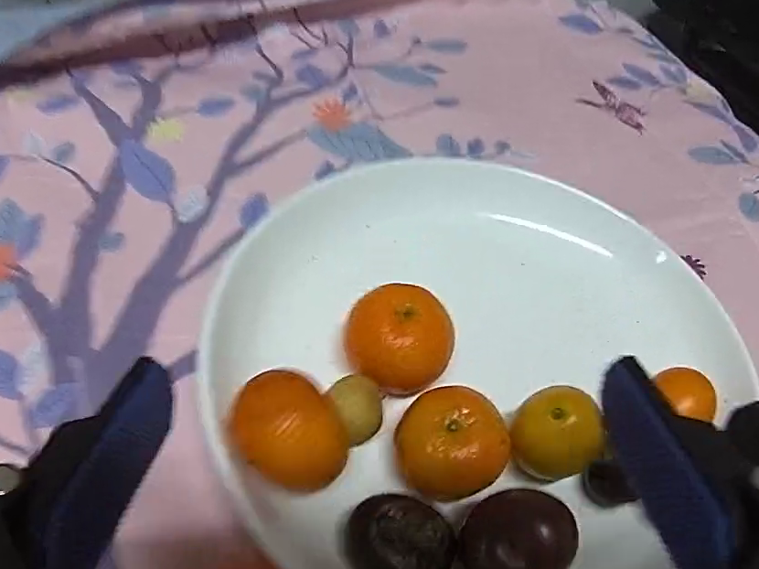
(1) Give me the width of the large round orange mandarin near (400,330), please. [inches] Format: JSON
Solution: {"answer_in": 1.7}
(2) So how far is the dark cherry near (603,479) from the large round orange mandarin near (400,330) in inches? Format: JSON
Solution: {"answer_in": 4.0}
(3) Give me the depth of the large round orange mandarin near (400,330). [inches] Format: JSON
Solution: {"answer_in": 8.4}
